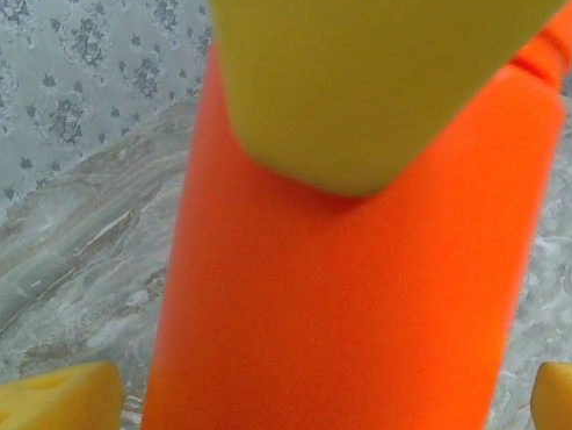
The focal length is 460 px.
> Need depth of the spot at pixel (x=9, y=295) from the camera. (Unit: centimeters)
The spot at pixel (x=9, y=295) sits about 37 centimeters away.
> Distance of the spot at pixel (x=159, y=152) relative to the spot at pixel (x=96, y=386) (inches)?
Around 18 inches.
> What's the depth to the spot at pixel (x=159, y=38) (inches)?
That's 22 inches.
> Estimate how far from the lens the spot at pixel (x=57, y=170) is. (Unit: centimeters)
Somewhere near 51 centimeters.
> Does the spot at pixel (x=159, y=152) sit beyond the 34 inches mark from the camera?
Nope
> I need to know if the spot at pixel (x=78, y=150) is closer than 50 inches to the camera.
Yep
